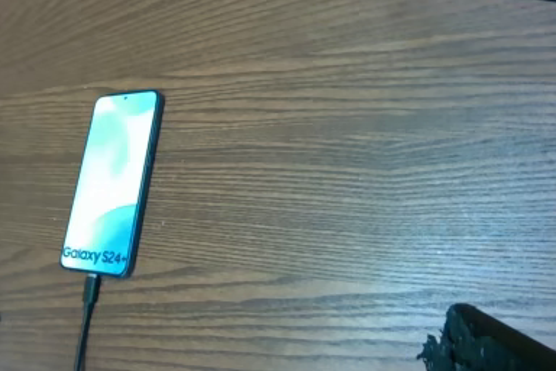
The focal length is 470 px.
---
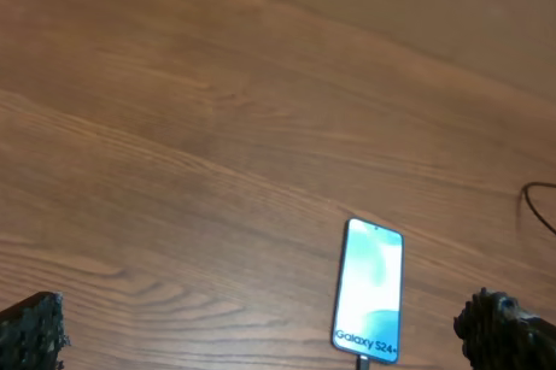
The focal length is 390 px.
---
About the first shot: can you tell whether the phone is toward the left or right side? left
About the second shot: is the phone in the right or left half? right
